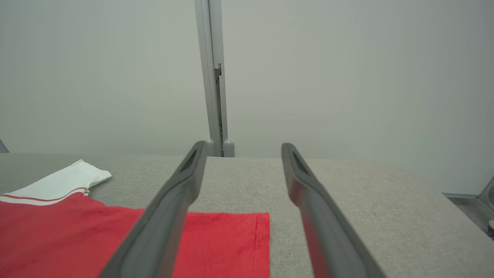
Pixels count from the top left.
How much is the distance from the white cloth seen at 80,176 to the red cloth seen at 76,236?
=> About 16.0 centimeters apart.
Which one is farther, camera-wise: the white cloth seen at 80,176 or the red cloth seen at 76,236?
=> The white cloth is further.
